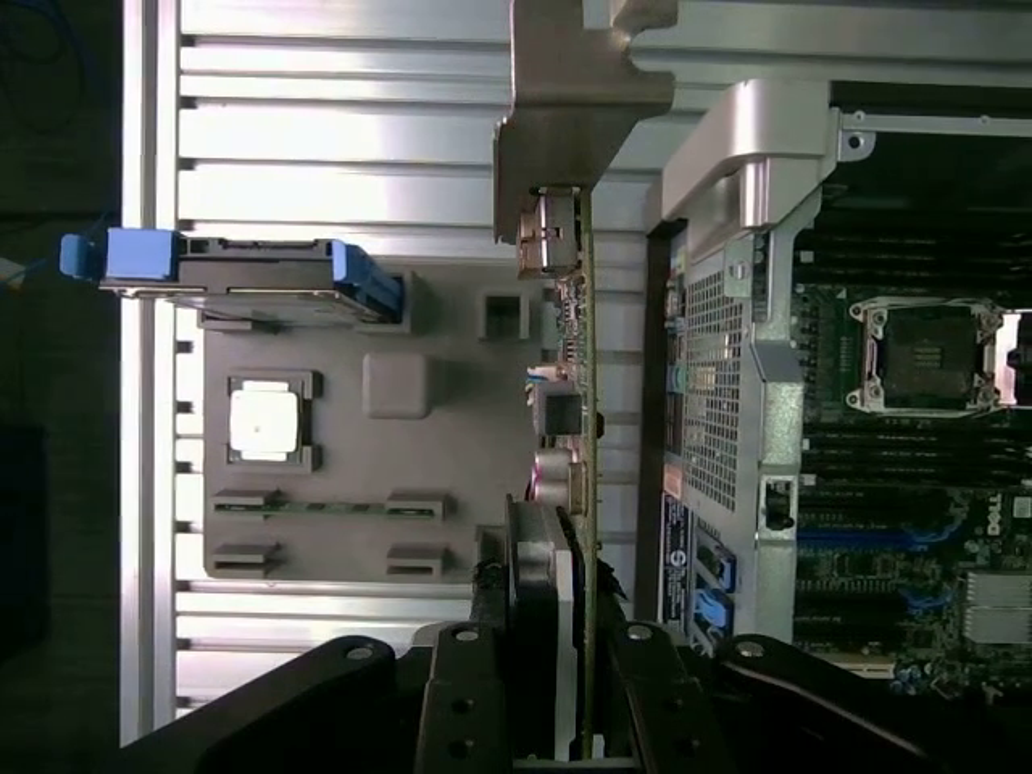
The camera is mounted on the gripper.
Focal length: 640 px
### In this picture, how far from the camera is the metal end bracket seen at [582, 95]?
The metal end bracket seen at [582, 95] sits about 10.0 cm away.

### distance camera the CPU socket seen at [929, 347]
The camera is 39.7 cm from the CPU socket seen at [929, 347].

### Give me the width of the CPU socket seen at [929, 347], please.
8.2 cm wide.

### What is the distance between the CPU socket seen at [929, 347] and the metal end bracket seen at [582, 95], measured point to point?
Roughly 38.9 cm in a straight line.

